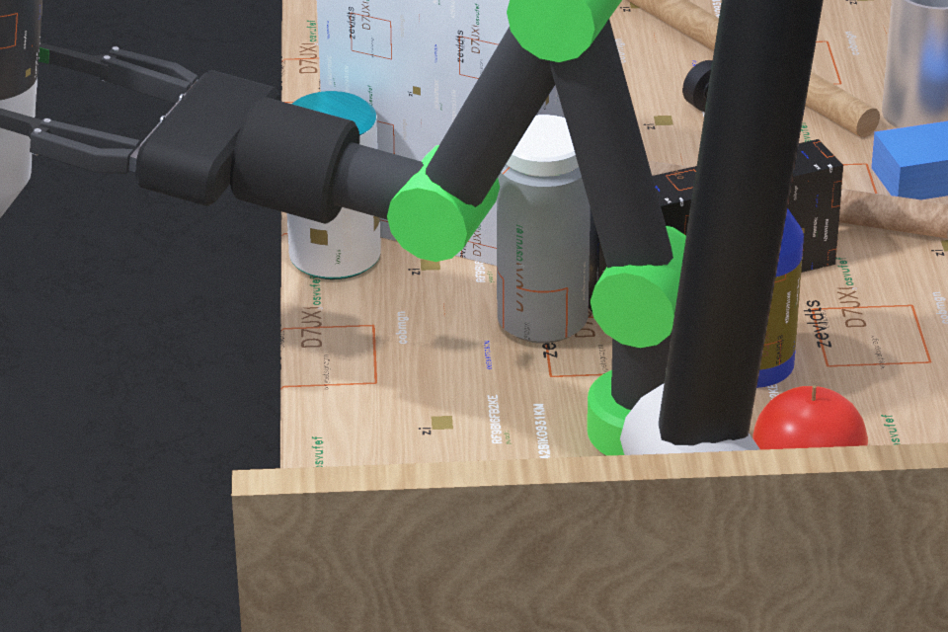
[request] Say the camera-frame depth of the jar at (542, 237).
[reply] 1.88m from the camera.
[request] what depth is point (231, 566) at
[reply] The depth is 2.79m.
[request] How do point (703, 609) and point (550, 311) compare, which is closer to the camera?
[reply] Closer: point (703, 609)
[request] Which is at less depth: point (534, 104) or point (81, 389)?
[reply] Point (534, 104) is the nearer one.
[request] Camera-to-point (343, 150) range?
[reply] 1.83m, roughly.
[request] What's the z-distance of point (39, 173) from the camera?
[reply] 3.40m or so.
